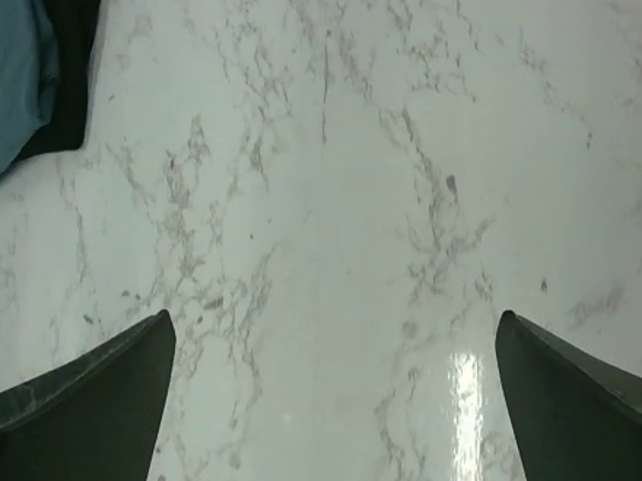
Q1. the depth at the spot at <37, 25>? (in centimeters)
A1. Approximately 65.9 cm.

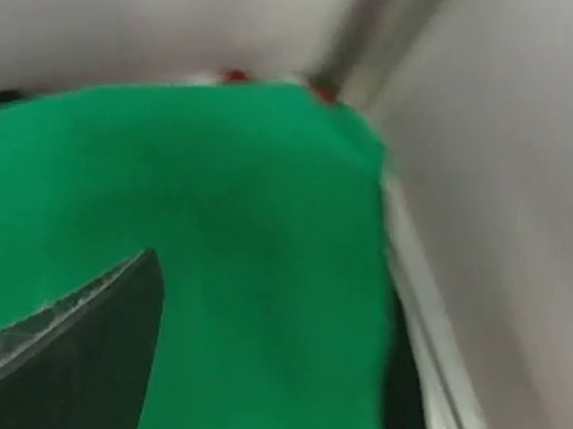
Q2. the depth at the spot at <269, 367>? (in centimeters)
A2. Approximately 22.9 cm.

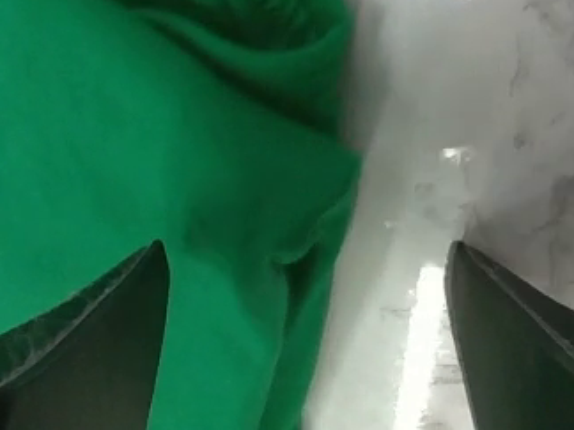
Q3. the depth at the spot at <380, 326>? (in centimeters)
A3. Approximately 18.1 cm.

